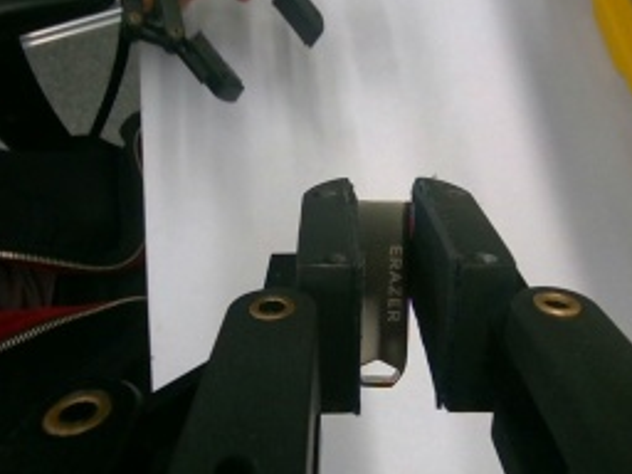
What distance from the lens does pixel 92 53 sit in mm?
1439

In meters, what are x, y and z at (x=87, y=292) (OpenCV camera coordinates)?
(-0.173, 0.042, 0.418)

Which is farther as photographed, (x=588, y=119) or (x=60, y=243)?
(x=60, y=243)

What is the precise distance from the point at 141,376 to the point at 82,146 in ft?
0.91

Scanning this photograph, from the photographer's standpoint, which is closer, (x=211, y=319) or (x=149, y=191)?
(x=211, y=319)

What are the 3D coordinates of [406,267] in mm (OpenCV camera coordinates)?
(17, 6, 100)

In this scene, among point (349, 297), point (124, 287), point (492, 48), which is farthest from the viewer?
point (124, 287)

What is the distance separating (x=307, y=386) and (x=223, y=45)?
42.5 centimetres

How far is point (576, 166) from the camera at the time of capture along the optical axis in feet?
1.12

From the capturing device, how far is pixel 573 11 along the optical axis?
0.38m

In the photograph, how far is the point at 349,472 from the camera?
31.7 cm

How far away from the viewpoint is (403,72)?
1.295 feet

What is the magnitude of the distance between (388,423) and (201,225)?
0.19 m

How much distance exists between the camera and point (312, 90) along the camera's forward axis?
16.07 inches

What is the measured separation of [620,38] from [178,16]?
0.28 meters

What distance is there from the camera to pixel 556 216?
335 millimetres

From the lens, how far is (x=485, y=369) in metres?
0.08

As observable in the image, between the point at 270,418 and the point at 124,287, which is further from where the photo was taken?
the point at 124,287

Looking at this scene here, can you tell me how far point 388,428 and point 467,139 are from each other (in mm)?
198

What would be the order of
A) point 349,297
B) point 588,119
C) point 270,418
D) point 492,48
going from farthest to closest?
point 492,48, point 588,119, point 349,297, point 270,418

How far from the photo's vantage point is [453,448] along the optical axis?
30.8 cm

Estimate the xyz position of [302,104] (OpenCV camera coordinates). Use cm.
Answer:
(-1.0, -10.0, 40.6)

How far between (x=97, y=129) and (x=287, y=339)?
1.927 ft
